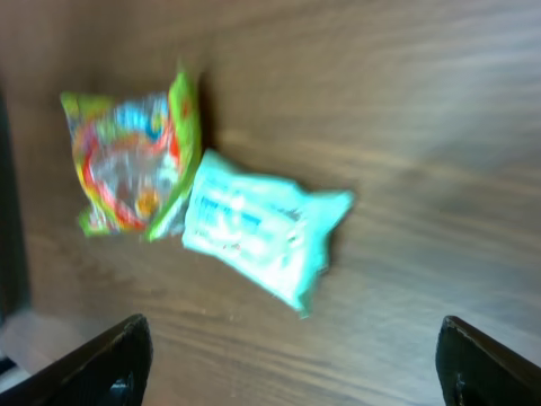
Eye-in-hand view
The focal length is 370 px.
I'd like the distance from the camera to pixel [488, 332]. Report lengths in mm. around 207 millimeters
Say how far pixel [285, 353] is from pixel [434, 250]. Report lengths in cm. around 15.3 centimeters
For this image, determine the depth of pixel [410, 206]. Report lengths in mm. around 217 millimeters
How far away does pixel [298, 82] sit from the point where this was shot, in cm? around 24.1 centimeters
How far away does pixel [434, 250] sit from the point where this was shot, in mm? around 215 millimeters
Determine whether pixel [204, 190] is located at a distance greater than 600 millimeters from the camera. no
